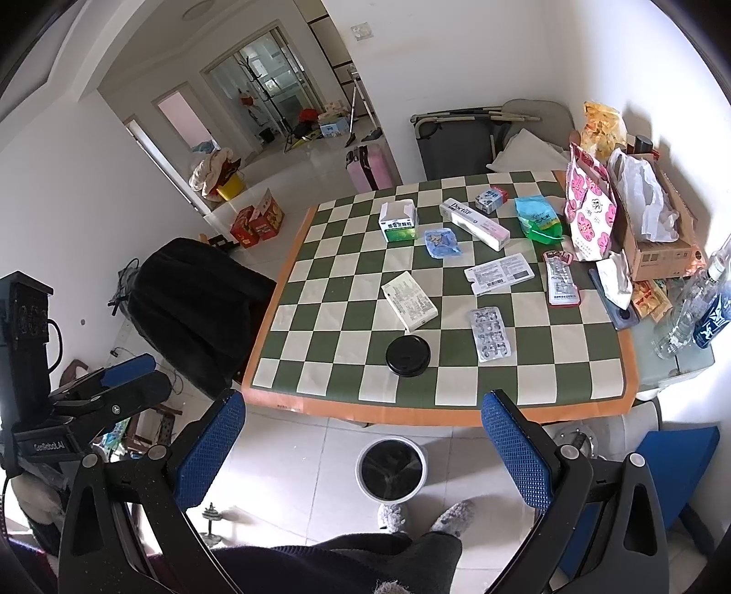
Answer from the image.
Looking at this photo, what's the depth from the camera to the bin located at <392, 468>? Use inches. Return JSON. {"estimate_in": 40.6}
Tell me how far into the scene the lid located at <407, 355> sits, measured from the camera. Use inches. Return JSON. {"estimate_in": 21.4}
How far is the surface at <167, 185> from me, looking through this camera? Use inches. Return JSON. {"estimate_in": 99.6}
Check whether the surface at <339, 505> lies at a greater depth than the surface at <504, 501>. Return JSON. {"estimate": true}
